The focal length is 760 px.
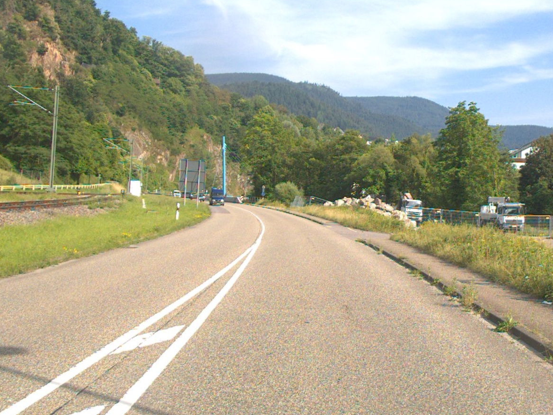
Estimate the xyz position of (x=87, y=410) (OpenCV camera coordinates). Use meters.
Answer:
(-1.42, 1.46, 5.97)

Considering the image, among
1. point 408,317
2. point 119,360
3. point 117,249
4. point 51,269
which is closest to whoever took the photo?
point 119,360

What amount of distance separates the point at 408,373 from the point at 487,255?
11.5 metres

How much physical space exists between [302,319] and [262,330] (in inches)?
37.4

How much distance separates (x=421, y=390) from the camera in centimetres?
651

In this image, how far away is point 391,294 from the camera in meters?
13.6

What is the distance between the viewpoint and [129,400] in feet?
20.2

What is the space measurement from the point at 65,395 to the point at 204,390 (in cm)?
110

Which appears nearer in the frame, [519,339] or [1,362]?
[1,362]

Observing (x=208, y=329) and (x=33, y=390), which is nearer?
(x=33, y=390)

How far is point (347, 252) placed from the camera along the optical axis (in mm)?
24920

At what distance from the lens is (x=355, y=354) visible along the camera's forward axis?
8098mm

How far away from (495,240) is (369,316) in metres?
10.6

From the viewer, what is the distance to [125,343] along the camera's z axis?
8.66 m

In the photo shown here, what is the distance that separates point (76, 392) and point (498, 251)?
13274 mm

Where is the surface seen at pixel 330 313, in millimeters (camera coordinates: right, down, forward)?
(778, 1451, 10946)

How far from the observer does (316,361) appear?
7.72 m

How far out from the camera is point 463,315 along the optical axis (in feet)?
35.8

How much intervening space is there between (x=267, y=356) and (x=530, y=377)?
268cm

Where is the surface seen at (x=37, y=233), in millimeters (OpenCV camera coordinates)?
(-8021, 845, 26609)

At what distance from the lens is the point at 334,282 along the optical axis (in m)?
15.4

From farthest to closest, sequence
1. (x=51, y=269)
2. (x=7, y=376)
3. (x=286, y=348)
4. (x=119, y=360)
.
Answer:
(x=51, y=269) → (x=286, y=348) → (x=119, y=360) → (x=7, y=376)

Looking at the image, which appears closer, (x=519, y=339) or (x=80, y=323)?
(x=519, y=339)
